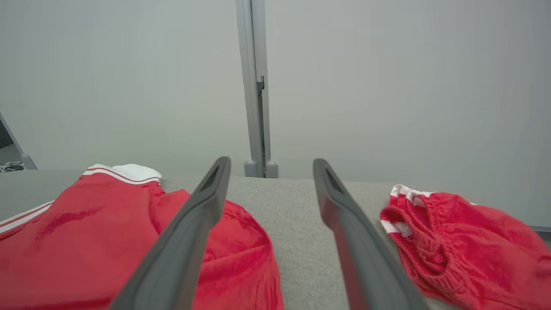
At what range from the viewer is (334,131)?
0.61 meters

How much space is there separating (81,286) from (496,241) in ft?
1.35

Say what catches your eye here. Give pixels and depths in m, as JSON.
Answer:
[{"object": "shirt", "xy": [85, 232], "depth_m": 0.259}]

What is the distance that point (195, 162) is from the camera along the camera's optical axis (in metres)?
0.73

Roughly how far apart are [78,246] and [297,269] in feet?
0.85

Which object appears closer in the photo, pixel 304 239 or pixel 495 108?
pixel 304 239

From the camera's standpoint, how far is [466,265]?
7.39 inches

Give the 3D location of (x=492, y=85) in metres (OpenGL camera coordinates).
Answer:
(0.539, 0.162, -0.495)

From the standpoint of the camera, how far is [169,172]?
761mm

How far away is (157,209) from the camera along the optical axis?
0.927 feet

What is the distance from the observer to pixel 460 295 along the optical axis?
167 millimetres

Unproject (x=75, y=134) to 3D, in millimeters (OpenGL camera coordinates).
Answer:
(-730, 63, -750)

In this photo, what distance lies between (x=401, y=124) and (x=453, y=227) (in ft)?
1.35

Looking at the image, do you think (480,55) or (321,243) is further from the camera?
(480,55)

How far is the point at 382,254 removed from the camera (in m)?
0.06

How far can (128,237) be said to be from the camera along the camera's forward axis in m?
0.25

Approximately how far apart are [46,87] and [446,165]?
130.3cm

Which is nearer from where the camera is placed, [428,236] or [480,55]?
[428,236]
